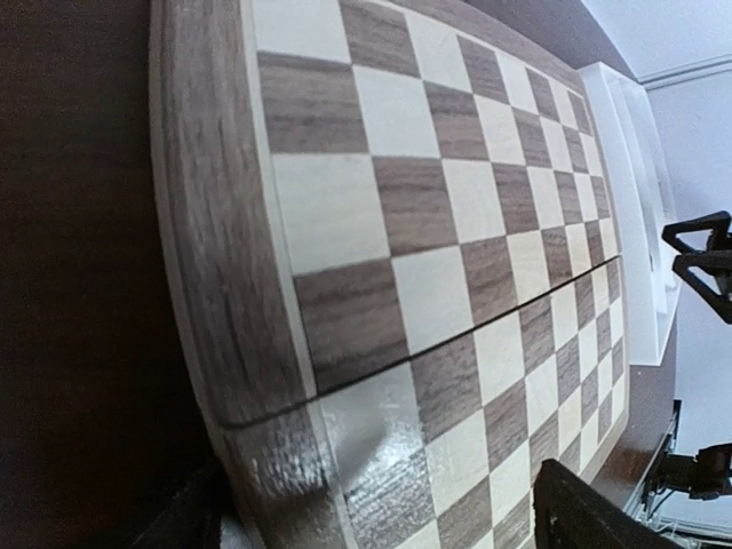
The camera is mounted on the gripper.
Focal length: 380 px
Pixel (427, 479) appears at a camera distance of 11.3cm.
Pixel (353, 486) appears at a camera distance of 9.7cm.
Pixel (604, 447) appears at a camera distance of 22.1cm.
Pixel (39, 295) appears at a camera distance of 6.9cm.
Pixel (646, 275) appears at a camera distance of 26.6cm.
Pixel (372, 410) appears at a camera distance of 10.3cm.
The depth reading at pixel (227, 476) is 8.7cm.
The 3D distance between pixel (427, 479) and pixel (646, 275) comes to 26.8cm.
